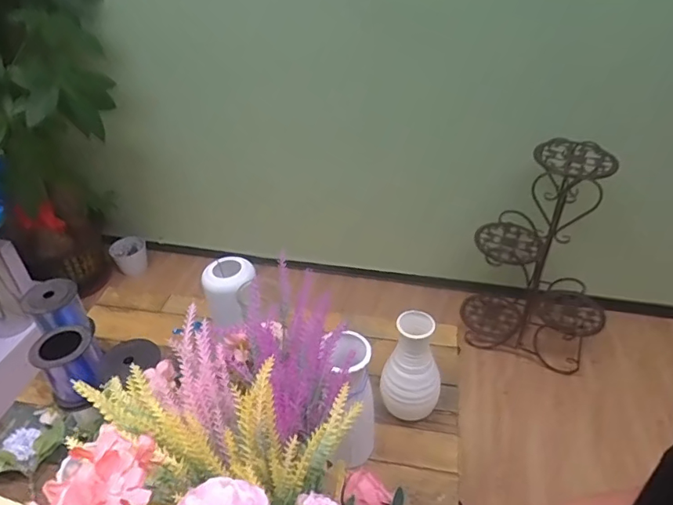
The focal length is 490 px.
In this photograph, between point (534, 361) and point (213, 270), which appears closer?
point (213, 270)

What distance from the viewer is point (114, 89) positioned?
71.69 inches

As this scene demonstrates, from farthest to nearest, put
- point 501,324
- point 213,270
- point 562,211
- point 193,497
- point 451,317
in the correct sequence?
point 451,317 > point 501,324 > point 562,211 > point 213,270 > point 193,497

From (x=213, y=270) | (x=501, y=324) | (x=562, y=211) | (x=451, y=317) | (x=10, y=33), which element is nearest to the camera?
(x=213, y=270)

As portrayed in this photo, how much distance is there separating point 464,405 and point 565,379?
388 millimetres

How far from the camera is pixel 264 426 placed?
0.400 metres

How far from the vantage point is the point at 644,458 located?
1.523 metres

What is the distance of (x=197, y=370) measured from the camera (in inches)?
17.83

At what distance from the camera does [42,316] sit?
857mm

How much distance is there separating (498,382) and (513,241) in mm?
525

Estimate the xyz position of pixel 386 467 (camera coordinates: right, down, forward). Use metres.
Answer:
(0.080, 0.341, 0.781)

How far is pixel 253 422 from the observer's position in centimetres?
40.5

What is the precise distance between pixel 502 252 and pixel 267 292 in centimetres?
103.7

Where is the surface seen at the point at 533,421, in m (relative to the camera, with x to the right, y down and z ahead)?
(0.675, 0.578, 1.682)

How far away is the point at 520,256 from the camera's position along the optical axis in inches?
66.22

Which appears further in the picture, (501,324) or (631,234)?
(501,324)

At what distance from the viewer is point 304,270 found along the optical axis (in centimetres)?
227.1

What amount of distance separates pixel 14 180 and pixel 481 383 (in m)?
1.909

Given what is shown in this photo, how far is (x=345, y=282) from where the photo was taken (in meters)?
2.300

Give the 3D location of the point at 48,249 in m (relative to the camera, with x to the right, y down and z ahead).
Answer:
(-1.203, -0.011, 2.053)

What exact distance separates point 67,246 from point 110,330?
127.4 centimetres

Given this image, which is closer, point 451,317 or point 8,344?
point 8,344

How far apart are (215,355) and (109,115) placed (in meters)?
1.802
